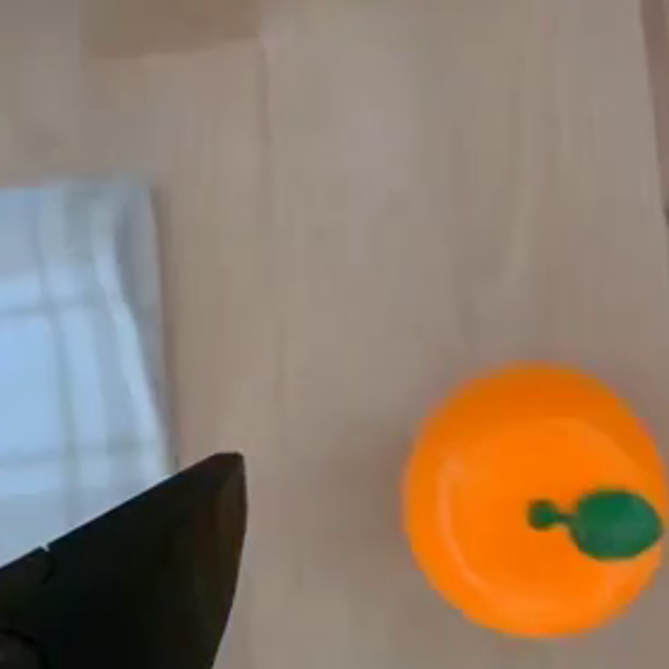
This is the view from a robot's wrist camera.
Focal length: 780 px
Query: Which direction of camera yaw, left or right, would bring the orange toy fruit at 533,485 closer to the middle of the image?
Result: right
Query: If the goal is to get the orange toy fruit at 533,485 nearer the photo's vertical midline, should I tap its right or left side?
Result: right
